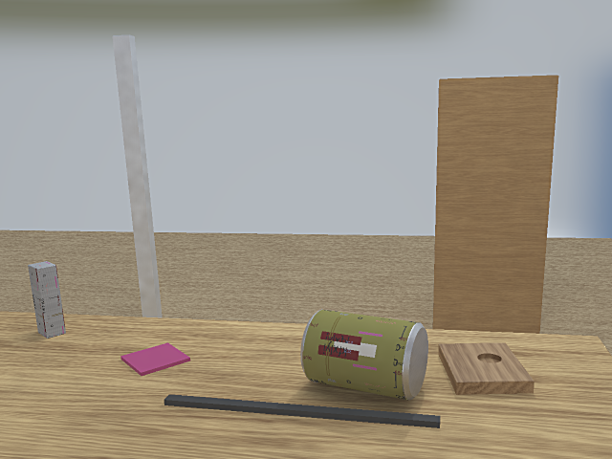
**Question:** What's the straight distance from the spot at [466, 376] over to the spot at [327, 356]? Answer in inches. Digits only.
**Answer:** 5.5

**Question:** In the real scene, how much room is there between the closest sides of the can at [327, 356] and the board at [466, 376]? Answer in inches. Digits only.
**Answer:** 1.0

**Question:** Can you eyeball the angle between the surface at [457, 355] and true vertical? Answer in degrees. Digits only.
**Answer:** 90

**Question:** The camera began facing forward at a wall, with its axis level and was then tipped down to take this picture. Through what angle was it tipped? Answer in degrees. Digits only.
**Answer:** 12

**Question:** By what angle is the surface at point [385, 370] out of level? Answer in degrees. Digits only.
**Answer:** 85

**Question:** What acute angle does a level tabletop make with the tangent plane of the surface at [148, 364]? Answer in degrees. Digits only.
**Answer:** 1

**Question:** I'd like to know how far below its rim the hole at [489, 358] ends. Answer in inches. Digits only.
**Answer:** 0.2

